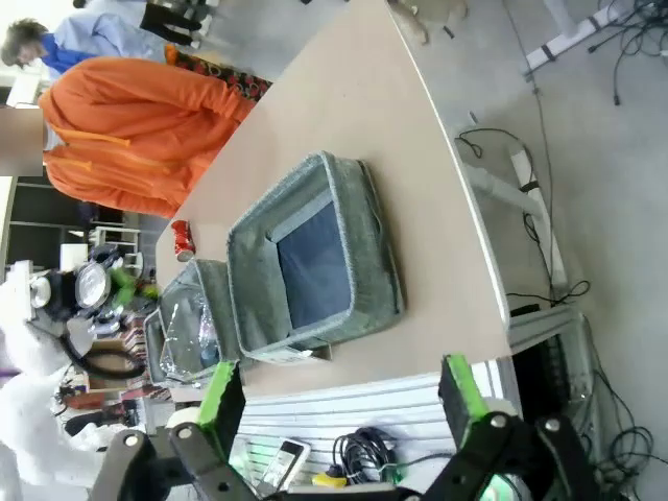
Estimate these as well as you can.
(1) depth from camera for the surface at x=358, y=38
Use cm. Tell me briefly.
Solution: 52.7 cm from the camera.
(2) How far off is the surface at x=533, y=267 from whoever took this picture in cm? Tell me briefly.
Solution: It's 116.6 cm away.
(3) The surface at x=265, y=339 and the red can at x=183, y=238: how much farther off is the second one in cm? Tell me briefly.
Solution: It's 39.2 cm deeper.
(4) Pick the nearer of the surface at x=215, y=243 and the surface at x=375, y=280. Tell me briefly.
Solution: The surface at x=375, y=280 is closer to the camera.
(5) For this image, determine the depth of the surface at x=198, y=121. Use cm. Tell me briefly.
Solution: The depth is 105.3 cm.
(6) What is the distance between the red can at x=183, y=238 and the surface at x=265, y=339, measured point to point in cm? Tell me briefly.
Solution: It comes to 53.7 cm.
